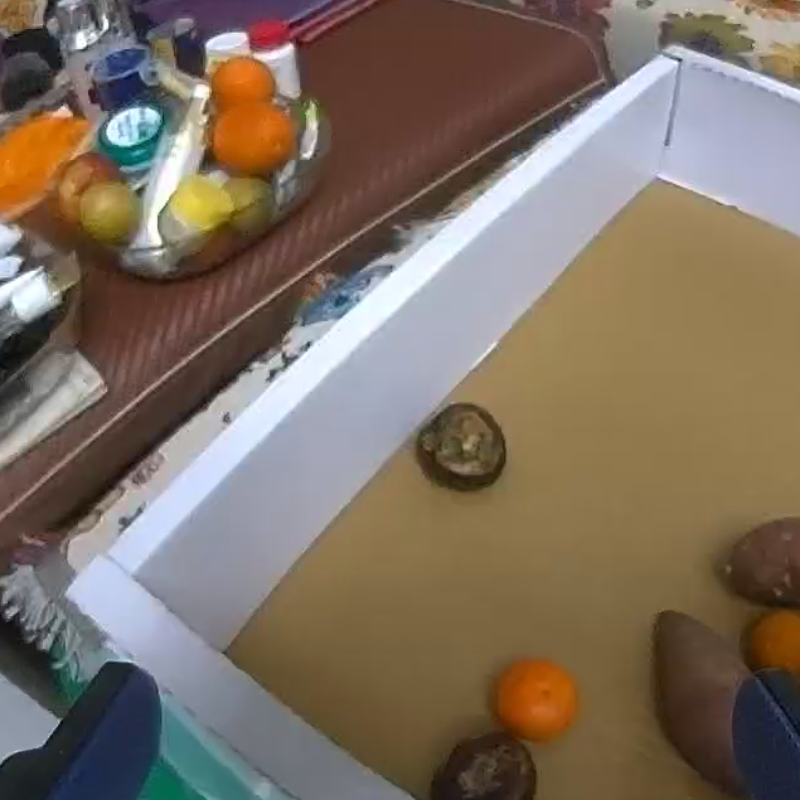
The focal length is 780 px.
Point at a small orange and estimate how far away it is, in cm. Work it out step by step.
Position in the image: (531, 697)
Edges: (493, 699), (576, 699)
Span in pixels = 576 - 493 = 83 px
Actual span ≈ 3.3 cm
Distance = focal length * actual span / span in pixels = 780 * 3.3 / 83 = 31.0 cm
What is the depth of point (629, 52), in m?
0.951
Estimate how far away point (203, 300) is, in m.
0.578
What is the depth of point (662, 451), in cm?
38.2
